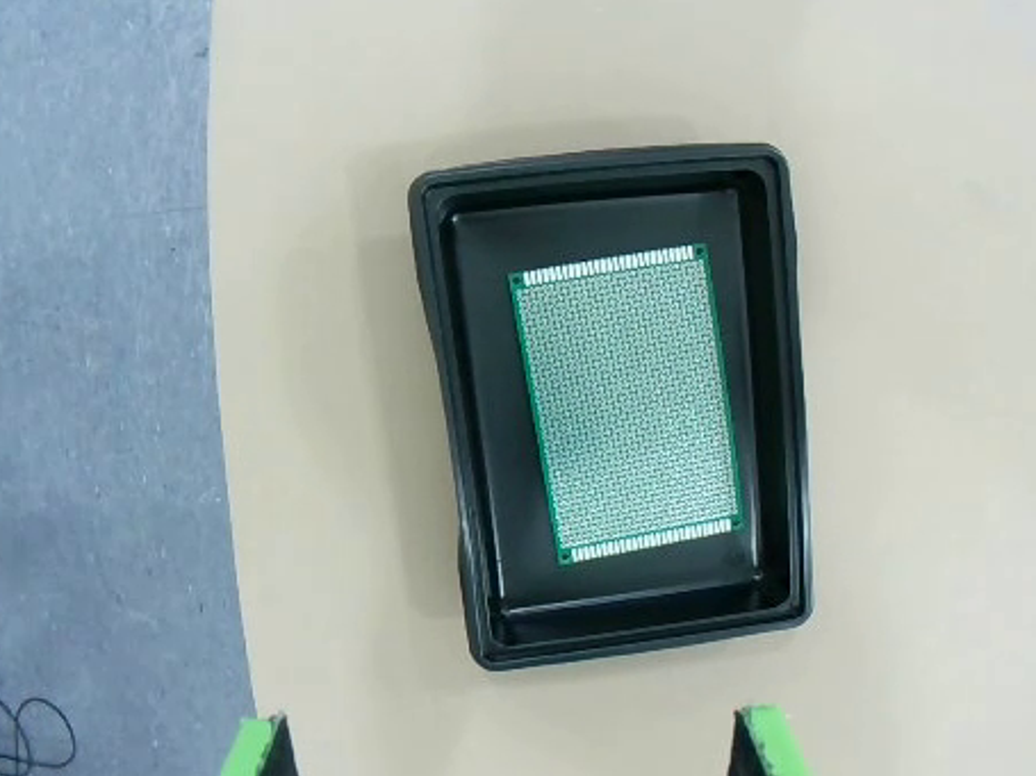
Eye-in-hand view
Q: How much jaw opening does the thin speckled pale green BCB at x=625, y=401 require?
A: 7.9 centimetres
